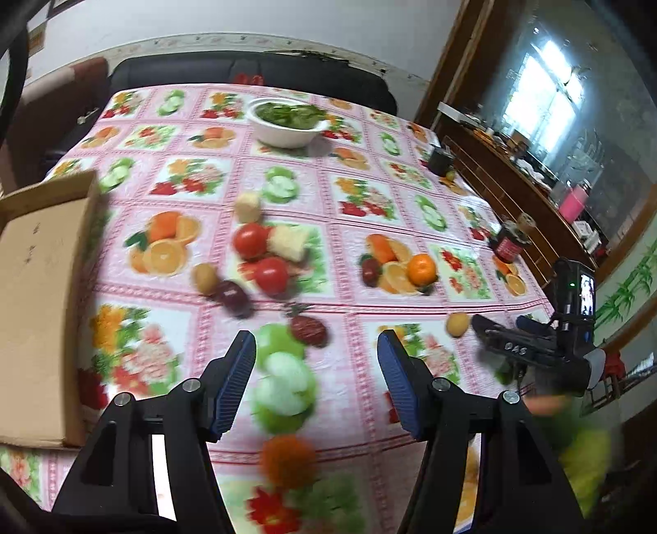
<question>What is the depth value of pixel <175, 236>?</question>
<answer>around 239 millimeters</answer>
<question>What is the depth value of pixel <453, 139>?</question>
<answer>around 1039 millimeters</answer>
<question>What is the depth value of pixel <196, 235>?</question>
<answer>around 248 millimeters</answer>
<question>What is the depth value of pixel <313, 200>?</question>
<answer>around 332 millimeters</answer>
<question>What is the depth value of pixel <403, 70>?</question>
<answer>around 1239 millimeters</answer>
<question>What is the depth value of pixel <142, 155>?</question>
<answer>around 299 millimeters</answer>
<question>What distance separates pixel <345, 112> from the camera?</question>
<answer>around 553 millimeters</answer>
